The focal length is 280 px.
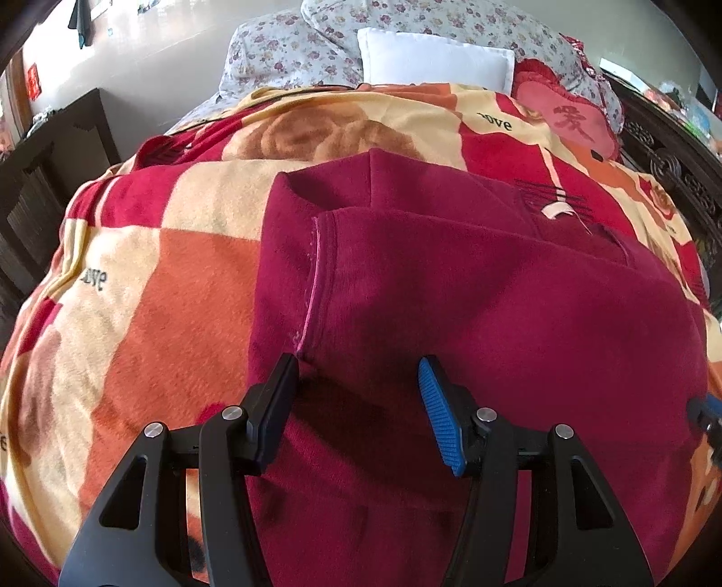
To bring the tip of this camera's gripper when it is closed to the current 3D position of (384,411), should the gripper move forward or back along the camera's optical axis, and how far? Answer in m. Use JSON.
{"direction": "back", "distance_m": 0.019}

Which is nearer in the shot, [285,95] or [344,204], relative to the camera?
[344,204]

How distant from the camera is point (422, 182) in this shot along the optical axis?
151 mm

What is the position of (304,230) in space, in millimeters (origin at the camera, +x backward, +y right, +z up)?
(-131, -26, 31)

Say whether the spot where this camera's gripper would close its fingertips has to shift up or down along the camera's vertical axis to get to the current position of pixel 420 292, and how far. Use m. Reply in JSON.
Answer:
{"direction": "up", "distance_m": 0.036}

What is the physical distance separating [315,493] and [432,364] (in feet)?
0.257

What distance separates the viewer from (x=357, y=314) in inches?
4.31

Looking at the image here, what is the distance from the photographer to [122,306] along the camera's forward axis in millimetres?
146

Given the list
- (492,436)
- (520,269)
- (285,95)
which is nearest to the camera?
(492,436)

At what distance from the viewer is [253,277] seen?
6.13 inches

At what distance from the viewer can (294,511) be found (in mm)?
95

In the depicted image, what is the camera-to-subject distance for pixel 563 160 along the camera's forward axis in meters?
0.281

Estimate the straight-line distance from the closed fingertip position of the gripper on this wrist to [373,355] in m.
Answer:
0.023

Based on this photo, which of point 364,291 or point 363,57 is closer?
point 364,291

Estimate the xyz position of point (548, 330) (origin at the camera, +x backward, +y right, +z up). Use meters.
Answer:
(-0.113, 0.095, -0.018)

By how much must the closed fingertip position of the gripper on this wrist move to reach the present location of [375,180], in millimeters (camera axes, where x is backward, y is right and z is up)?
(-14, 10, 98)

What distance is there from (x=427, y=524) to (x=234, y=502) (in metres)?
0.094

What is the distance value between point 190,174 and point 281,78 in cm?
63.0

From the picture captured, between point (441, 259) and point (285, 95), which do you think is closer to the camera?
point (441, 259)

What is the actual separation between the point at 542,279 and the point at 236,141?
0.282 meters

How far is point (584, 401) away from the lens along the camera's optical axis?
0.333 ft

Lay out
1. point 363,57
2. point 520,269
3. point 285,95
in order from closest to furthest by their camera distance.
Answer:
point 520,269 → point 285,95 → point 363,57

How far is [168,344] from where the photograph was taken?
0.139m

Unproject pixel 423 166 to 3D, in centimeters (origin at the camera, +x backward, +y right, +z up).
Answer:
(-15.8, 4.2, 8.1)

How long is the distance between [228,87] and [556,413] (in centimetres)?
95.8

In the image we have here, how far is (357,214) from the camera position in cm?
11.7

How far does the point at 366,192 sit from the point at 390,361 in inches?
3.52
